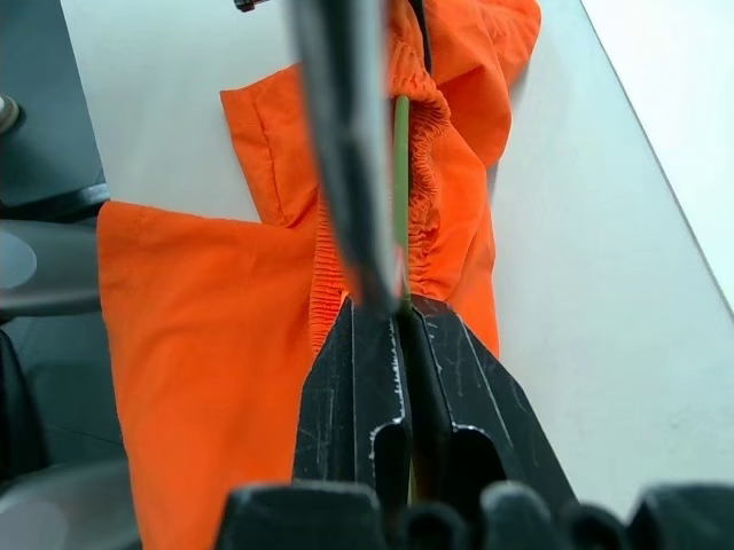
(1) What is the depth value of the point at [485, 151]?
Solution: Somewhere near 234 mm.
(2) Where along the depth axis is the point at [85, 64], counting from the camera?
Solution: I'd say 300 mm.
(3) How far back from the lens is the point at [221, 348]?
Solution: Roughly 245 mm from the viewpoint.
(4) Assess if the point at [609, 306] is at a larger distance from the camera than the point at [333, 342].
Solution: yes
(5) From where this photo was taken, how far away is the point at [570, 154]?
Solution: Estimated at 297 mm.
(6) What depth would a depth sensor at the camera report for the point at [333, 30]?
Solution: Close to 71 mm.
